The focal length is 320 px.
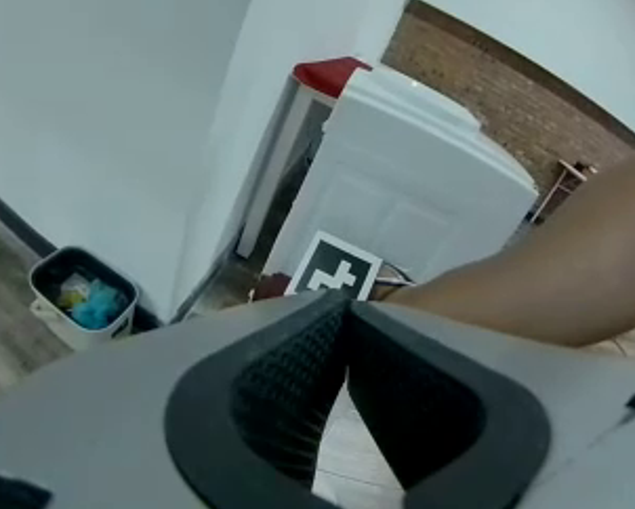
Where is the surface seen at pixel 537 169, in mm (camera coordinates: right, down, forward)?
(2140, -716, 2613)

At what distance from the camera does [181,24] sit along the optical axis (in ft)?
1.286

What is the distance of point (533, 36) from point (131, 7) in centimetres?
290.3

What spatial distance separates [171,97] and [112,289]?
519 millimetres

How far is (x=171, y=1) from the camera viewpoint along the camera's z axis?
372 millimetres

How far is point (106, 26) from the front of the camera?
41.5cm

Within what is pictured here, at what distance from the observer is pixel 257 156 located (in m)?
0.875

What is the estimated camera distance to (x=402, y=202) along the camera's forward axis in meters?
0.364

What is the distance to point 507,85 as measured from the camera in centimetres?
222.4

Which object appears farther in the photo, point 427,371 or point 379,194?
point 379,194

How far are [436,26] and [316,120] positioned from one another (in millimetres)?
2116

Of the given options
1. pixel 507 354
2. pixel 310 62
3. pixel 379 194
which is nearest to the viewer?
pixel 507 354

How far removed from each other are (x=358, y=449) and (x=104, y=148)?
99.6 centimetres

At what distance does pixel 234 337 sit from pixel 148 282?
793mm

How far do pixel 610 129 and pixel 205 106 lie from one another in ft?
11.704

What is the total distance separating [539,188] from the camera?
8.923 ft

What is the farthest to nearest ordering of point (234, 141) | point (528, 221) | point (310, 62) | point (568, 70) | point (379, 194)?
point (528, 221)
point (568, 70)
point (310, 62)
point (234, 141)
point (379, 194)

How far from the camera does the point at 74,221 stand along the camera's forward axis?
72.8cm

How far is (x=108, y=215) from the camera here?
674mm

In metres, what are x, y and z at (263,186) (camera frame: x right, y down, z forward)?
(-0.179, -0.220, 1.033)

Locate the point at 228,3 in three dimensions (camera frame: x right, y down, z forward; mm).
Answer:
(-142, -355, 361)

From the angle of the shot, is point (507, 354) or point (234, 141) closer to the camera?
point (507, 354)
